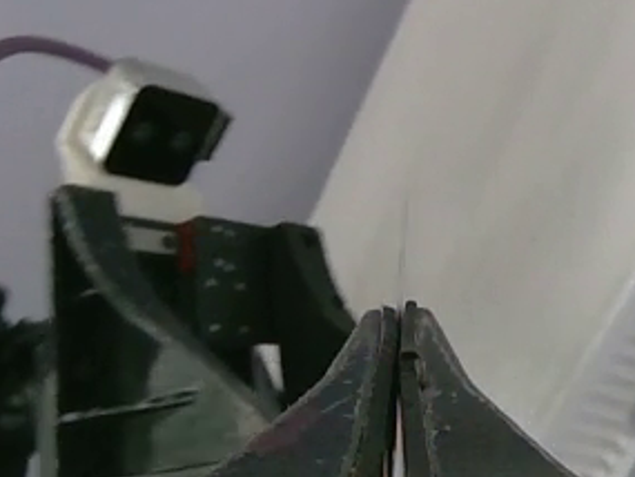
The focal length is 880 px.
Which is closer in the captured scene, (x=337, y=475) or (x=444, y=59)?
(x=337, y=475)

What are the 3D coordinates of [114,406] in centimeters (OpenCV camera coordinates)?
(-6.2, 5.2, 28.1)

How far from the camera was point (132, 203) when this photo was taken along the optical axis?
345 millimetres

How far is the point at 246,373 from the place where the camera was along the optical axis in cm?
33.9

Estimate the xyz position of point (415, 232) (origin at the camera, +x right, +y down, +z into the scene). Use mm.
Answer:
(66, -4, 575)

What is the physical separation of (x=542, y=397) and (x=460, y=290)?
10.7 centimetres

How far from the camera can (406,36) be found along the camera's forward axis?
2.247 ft

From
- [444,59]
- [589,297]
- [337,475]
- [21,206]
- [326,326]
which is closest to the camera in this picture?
[337,475]

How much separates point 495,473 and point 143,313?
0.21 m

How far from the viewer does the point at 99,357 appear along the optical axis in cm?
28.7

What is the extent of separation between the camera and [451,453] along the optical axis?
85 millimetres

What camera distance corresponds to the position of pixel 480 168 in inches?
20.75

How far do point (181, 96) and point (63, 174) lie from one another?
17.15 inches

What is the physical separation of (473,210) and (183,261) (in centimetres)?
23.1

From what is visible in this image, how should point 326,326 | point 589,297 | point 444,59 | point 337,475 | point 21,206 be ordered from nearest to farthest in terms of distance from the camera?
1. point 337,475
2. point 326,326
3. point 589,297
4. point 444,59
5. point 21,206

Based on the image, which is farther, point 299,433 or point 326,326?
point 326,326

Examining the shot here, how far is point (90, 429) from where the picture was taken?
28.1 cm

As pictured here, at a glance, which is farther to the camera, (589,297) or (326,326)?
(589,297)

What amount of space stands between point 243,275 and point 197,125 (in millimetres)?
63

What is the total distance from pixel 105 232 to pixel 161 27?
0.47 metres

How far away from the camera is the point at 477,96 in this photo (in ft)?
1.82

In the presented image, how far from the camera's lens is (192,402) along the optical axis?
261mm

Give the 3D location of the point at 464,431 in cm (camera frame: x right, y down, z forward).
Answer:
(1.6, 2.0, 9.1)
